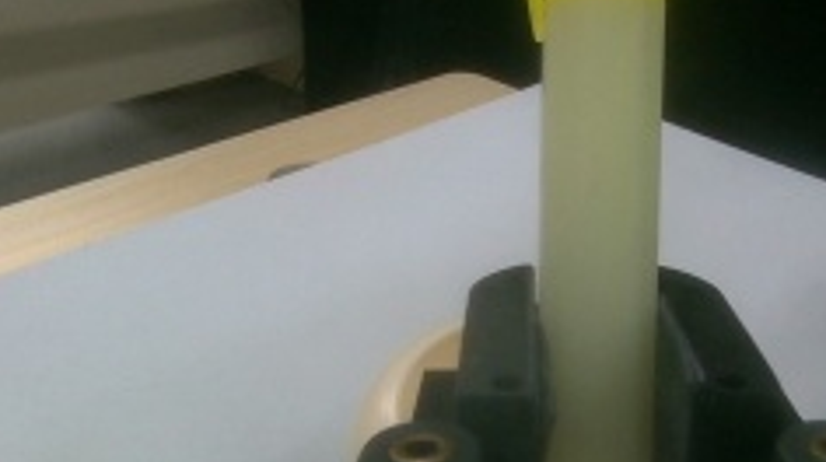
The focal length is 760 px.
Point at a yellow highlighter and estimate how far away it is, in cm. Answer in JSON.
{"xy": [600, 1], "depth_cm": 8.5}
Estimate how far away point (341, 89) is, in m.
1.591
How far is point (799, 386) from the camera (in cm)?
35.4
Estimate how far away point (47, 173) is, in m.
1.591
